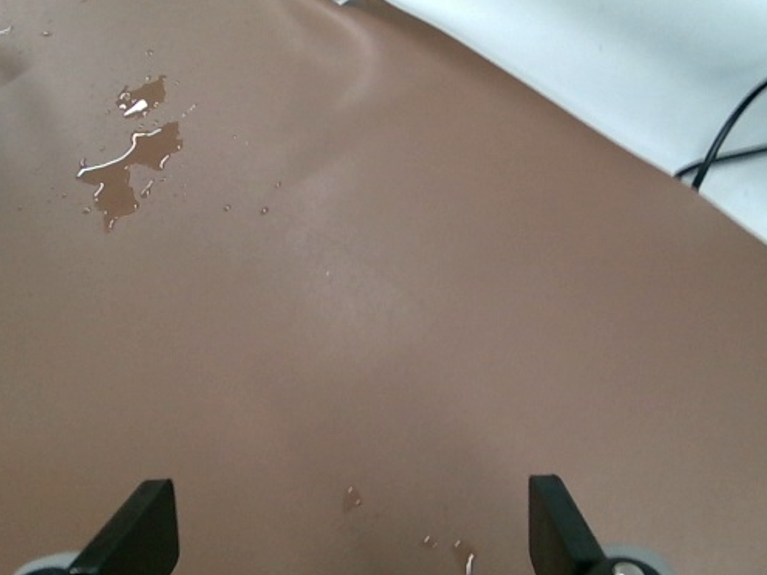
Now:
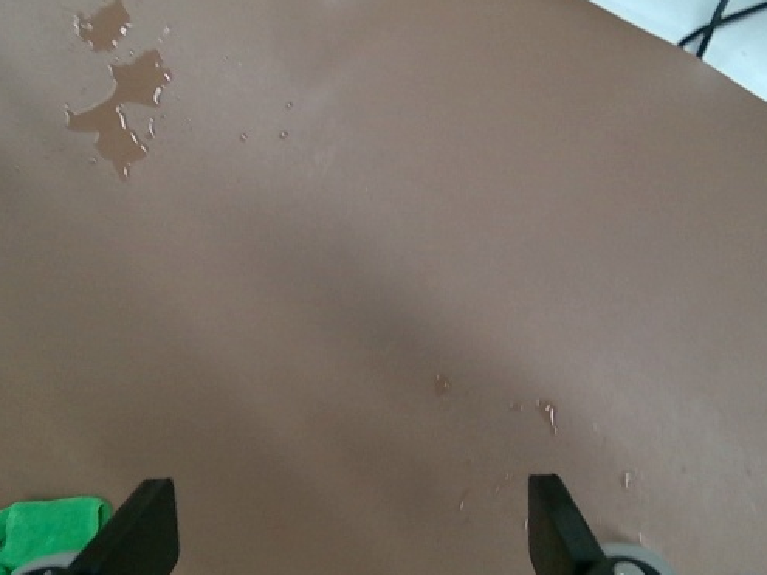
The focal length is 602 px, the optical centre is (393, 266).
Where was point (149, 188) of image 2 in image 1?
[126, 242]
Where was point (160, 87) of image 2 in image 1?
[169, 154]
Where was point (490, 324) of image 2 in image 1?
[421, 438]
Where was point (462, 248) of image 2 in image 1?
[410, 349]
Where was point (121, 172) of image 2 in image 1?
[107, 224]
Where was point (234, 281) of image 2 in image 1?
[172, 345]
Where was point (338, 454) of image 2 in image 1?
[216, 561]
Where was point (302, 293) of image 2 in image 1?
[234, 369]
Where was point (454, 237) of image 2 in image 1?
[404, 336]
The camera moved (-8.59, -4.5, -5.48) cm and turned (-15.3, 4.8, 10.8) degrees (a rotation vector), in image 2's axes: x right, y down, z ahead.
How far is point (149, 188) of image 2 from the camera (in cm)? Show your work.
Same point in image 1: (126, 242)
Lens distortion: small
Corrected for the turn = (126, 242) rotated by (15.3, -4.8, -10.8) degrees = (36, 133)
Shift in x = 36 - 149 = -113 px
Pixels from centre = 36 - 393 = -357 px
Depth = (focal length * move right - pixels from centre * move ahead) / shift = (602 * (-8.59) - (-357) * (-5.48)) / (-113) = (-5171.18 - 1956.36) / (-113) = -7127.54 / (-113) = 63.1 cm
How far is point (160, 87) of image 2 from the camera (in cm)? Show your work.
Same point in image 1: (169, 154)
Lens distortion: small
Corrected for the turn = (169, 154) rotated by (15.3, -4.8, -10.8) degrees = (52, 24)
Shift in x = 52 - 160 = -108 px
Pixels from centre = 52 - 393 = -341 px
Depth = (focal length * move right - pixels from centre * move ahead) / shift = (602 * (-8.59) - (-341) * (-5.48)) / (-108) = (-5171.18 - 1868.68) / (-108) = -7039.86 / (-108) = 65.2 cm
